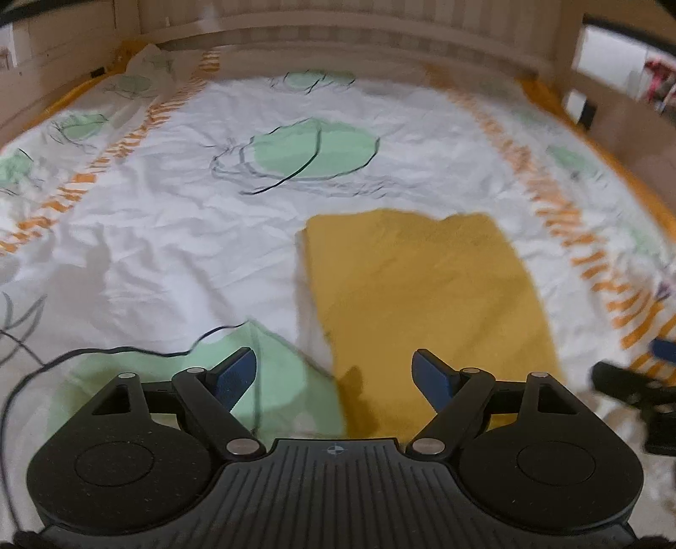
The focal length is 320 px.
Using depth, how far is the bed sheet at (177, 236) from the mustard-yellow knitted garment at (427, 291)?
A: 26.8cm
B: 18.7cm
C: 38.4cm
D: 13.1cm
A
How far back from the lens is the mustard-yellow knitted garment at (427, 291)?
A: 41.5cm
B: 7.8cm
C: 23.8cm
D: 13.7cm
C
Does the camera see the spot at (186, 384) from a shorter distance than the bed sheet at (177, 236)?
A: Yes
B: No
A
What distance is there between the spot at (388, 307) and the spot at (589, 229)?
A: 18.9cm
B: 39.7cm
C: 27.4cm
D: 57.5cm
B
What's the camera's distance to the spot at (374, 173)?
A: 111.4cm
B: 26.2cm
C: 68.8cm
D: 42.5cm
D
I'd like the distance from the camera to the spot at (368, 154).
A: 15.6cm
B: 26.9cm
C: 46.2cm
C
